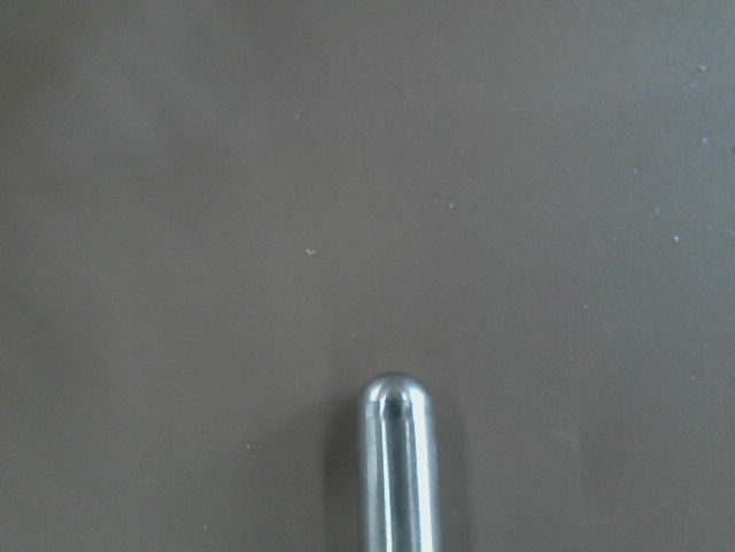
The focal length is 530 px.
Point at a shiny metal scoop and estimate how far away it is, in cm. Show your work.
Pixel: (396, 437)
Edge pixels: (360, 464), (435, 461)
Size in pixels = √((435 - 360)² + (464 - 461)²) = 75 px
Actual size ≈ 2.3 cm
Distance = focal length · actual size / size in pixels = 530 · 2.3 / 75 = 16.3 cm
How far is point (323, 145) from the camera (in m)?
0.19
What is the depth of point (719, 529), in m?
0.17
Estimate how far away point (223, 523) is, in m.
0.17
